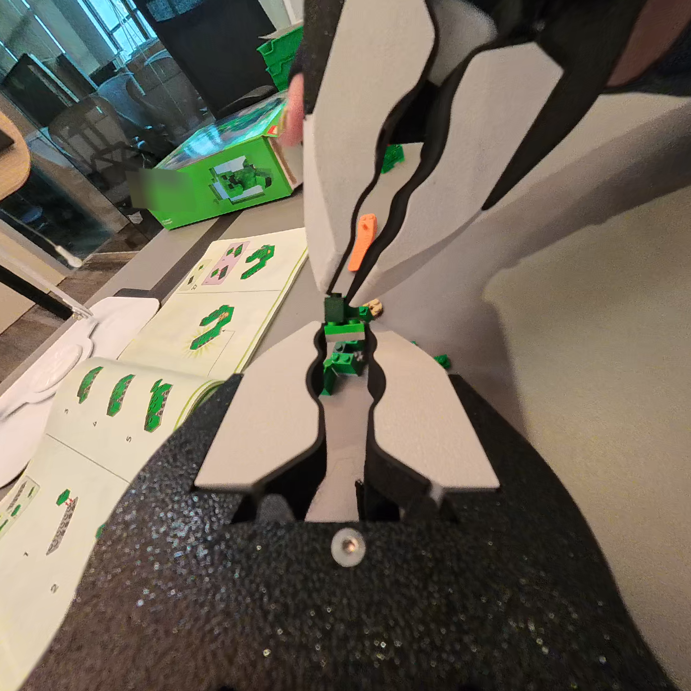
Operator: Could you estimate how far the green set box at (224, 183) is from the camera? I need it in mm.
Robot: ~406 mm
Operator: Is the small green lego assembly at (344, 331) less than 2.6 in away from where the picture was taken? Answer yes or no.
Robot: No
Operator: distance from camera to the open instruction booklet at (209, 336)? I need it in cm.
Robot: ~28 cm
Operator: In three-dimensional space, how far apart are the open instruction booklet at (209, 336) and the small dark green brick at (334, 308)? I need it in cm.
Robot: ~20 cm
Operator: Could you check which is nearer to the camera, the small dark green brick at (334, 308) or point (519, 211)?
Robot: The small dark green brick at (334, 308)
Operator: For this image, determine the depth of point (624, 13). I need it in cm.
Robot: ~8 cm
